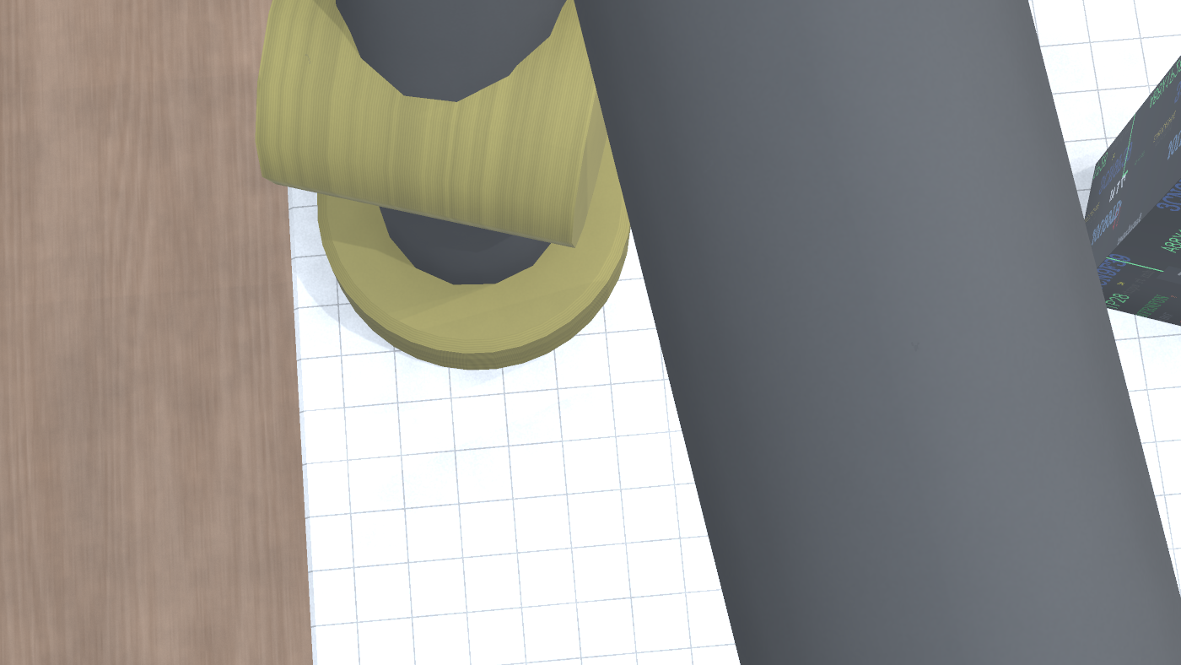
**Give me the range from the camera to the spot at pixel (669, 663).
A) 119.5 inches
B) 44.5 inches
C) 72.9 inches
D) 27.1 inches**
D)

**Say the depth of the spot at pixel (1178, 213).
A) 39.0 inches
B) 63.2 inches
C) 24.1 inches
D) 102.3 inches**
C)

**The spot at pixel (356, 318) and the spot at pixel (430, 41): distance?
A) 21.1 inches
B) 8.6 inches
C) 13.5 inches
D) 33.0 inches**
B)

**Is the camera more than 30 inches away from the spot at pixel (132, 617)?
A) Yes
B) No**
A)

